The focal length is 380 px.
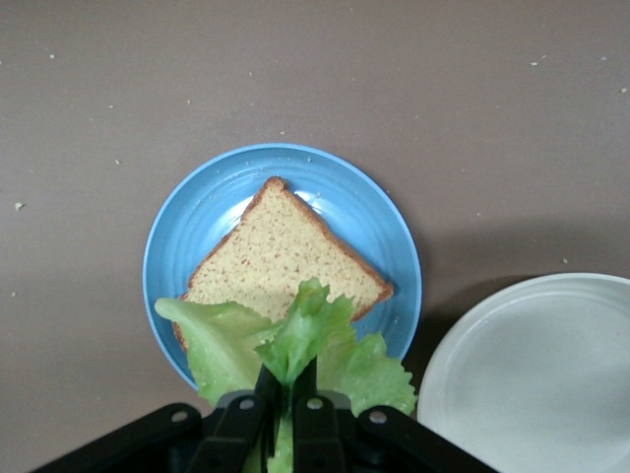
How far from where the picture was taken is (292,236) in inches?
10.41

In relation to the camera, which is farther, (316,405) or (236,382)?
(236,382)

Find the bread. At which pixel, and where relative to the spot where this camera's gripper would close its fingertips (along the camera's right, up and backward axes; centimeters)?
(277, 256), offset (-1.7, 4.7, -10.4)

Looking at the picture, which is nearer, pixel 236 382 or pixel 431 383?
pixel 236 382

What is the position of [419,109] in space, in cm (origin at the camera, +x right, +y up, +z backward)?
(7.2, 9.1, -26.9)

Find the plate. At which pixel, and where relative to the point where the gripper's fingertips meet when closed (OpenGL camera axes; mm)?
(202, 211), offset (-76, 80, -124)

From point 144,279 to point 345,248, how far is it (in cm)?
15.2

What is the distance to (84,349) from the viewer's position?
328 mm

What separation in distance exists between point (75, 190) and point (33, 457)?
9.79 inches

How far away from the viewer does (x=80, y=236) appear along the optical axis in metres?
0.32

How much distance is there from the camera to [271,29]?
0.913 feet

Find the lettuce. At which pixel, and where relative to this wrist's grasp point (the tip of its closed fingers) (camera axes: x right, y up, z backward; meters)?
(296, 347), offset (0.003, 0.017, 0.014)

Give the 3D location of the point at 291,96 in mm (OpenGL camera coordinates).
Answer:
(-19, 105, -281)

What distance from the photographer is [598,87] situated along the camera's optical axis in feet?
0.82

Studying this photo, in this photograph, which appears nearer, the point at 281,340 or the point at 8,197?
the point at 281,340

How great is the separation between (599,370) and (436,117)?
0.21 m

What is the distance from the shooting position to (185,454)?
0.346 feet

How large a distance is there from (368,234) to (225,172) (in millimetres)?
112

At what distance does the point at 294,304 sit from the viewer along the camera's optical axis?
16.2 cm

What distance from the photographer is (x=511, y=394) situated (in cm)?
27.1
